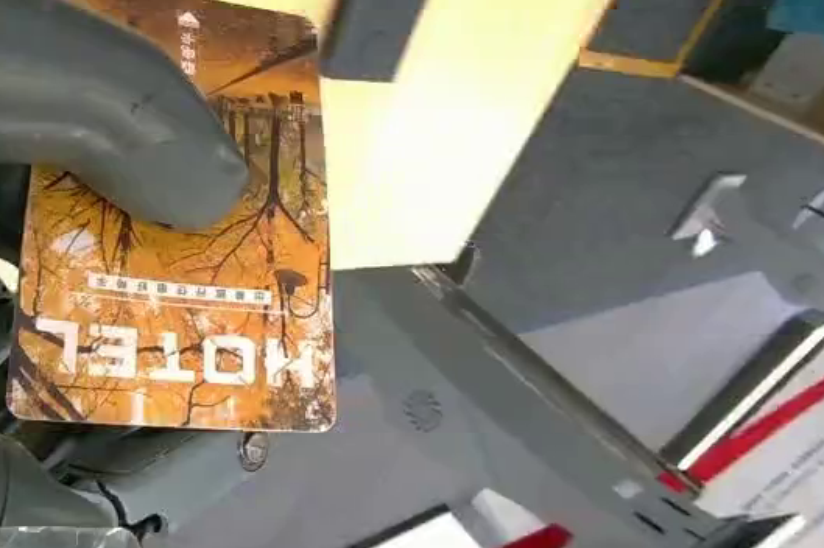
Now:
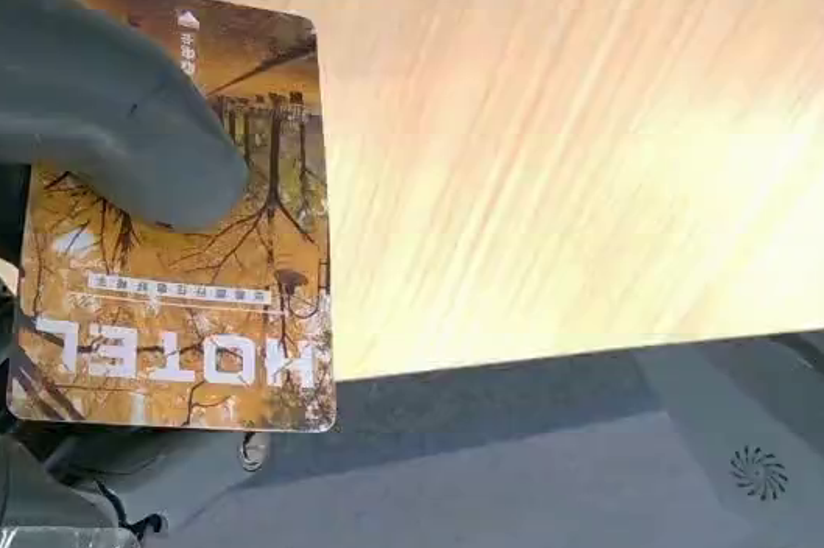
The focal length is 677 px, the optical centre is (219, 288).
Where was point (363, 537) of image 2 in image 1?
hidden
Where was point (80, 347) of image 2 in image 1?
moved
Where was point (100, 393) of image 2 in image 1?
moved
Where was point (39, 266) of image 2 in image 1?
moved
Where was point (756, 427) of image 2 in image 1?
[420, 373]
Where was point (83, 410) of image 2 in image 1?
moved
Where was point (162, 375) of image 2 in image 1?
moved
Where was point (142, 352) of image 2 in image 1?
moved
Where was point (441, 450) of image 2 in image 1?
hidden
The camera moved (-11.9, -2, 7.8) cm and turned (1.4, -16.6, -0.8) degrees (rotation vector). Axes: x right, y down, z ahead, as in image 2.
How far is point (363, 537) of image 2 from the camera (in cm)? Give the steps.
Match in image 1: hidden, so can't triangulate
Depth by eye ≈ 190.4 cm
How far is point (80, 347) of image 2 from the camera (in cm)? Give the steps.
Match in image 1: it moved, so can't triangulate
Depth by eye ≈ 10.4 cm
